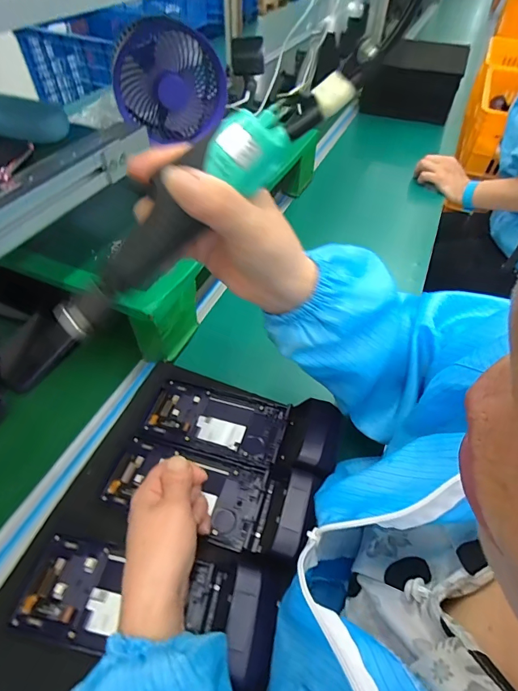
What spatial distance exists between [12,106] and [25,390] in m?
0.34

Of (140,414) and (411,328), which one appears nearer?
(411,328)

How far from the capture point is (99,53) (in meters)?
0.67

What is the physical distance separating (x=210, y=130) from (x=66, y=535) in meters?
0.58

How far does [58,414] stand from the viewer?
0.50m

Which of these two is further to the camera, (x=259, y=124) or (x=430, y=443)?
(x=430, y=443)

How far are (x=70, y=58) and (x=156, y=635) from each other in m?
0.89

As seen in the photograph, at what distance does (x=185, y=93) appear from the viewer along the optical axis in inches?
22.00

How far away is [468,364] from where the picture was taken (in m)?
0.27

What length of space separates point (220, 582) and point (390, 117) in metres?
1.18

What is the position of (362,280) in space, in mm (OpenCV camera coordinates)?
(87, -55, 323)

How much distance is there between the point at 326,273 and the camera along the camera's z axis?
0.30m

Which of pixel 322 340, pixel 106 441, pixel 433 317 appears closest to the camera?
pixel 322 340

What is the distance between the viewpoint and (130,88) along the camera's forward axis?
0.55m

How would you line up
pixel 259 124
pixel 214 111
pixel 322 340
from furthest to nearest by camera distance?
pixel 214 111 → pixel 322 340 → pixel 259 124

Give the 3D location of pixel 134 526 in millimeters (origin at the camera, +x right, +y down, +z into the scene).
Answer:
(-98, 142, 302)

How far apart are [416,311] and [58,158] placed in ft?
1.42

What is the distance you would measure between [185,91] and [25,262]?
0.33 m

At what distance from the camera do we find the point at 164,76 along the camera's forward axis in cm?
54.2

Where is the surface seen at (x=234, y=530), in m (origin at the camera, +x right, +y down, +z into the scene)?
(-0.024, 0.180, 0.376)

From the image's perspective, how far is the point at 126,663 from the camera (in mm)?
242

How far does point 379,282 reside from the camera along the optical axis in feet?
1.07

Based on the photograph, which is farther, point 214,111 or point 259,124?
point 214,111
